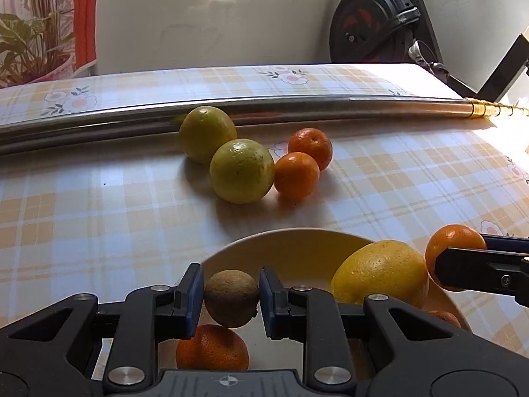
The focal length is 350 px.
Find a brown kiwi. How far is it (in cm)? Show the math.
Position in the image: (231, 297)
Endpoints: (231, 269), (231, 328)
Apparent size = 328 - 269 = 59 px
Physical size ~ 2.4 cm
Distance from the camera = focal length * physical size / apparent size = 350 * 2.4 / 59 = 14.2 cm
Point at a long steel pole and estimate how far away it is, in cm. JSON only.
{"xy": [95, 128], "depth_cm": 28.9}
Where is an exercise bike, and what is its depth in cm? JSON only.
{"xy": [399, 14], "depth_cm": 96.9}
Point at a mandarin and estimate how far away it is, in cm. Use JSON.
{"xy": [212, 349], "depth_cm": 15.0}
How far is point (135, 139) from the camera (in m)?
0.310
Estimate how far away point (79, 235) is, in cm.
22.8
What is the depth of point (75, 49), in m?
0.973
